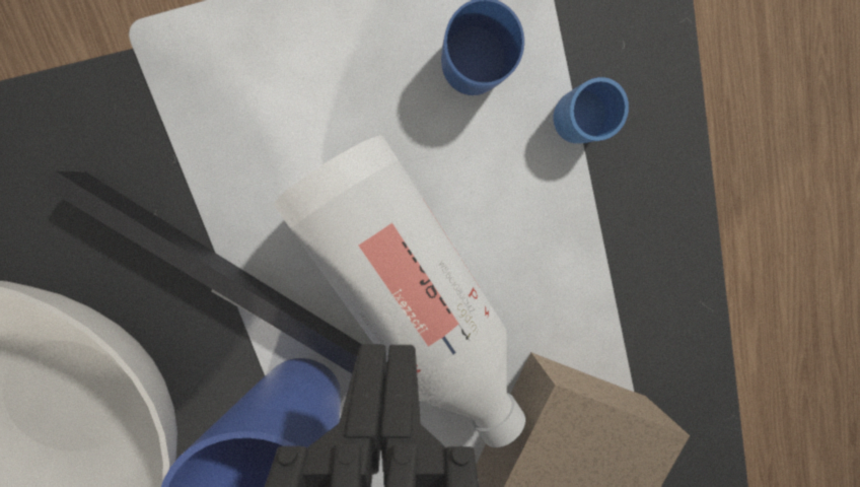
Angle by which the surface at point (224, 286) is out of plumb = 90°
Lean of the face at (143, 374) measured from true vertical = 16°
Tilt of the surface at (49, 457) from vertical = 79°
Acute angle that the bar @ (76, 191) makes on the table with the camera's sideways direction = 36°
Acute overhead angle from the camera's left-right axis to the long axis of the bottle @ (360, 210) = 57°
